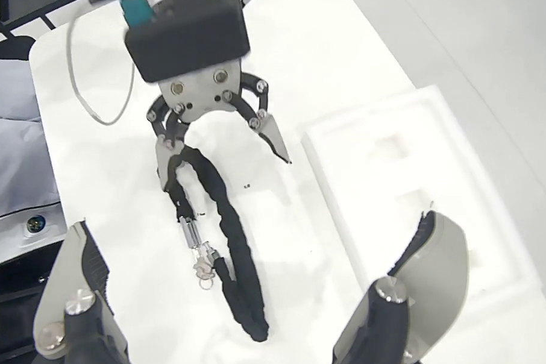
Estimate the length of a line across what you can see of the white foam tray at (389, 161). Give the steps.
Real size ≈ 21.7 cm
Edges: (342, 241), (490, 181)
Apparent size = √((490 - 342)² + (241 - 181)²) = 160 px
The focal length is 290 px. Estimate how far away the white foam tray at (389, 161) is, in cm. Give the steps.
Depth = focal length × real size / apparent size = 290 × 21.7 / 160 = 39.3 cm
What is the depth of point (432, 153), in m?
0.390
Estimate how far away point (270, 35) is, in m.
0.499
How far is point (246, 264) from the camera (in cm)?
39.8
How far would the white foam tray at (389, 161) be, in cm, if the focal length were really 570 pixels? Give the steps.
Depth = focal length × real size / apparent size = 570 × 21.7 / 160 = 77.3 cm
